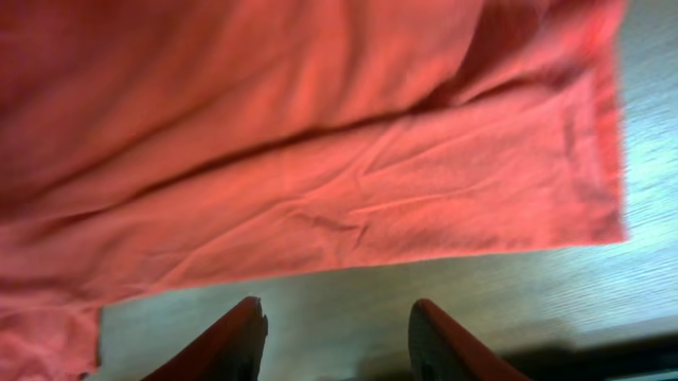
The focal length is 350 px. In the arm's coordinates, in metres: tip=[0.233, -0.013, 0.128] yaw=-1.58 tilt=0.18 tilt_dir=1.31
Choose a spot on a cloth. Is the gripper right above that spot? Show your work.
Cloth: at (248, 139)
Spot straight below the gripper: (373, 165)
Offset right in the image ~ -0.083 m
Offset up in the image ~ 0.014 m
Image right, in the arm's axes = (cos(yaw), sin(yaw)) = (cos(-1.58), sin(-1.58)) = (-0.009, -1.000)
Image up, in the arm's axes = (-sin(yaw), cos(yaw)) = (1.000, -0.009)
Move = offset right * image right + offset up * image up = -0.083 * (-0.009, -1.000) + 0.014 * (1.000, -0.009) = (0.015, 0.083) m
New position = tip + move = (0.233, -0.013) + (0.015, 0.083) = (0.248, 0.070) m
Distance to move = sqrt(0.015**2 + 0.083**2) = 0.084 m
Lined up (within 0.02 m)? 0.084 >= 0.02, so no
